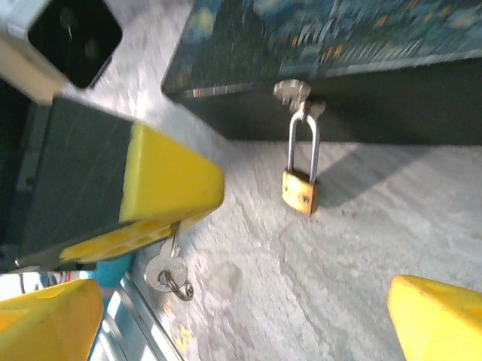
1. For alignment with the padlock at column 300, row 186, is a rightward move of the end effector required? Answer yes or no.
yes
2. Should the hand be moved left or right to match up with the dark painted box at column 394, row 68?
right
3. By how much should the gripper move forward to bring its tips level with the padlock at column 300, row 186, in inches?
around 4.6 in
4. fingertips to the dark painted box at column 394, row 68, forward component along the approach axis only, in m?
around 0.069 m
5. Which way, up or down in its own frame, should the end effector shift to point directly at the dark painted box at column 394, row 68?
up
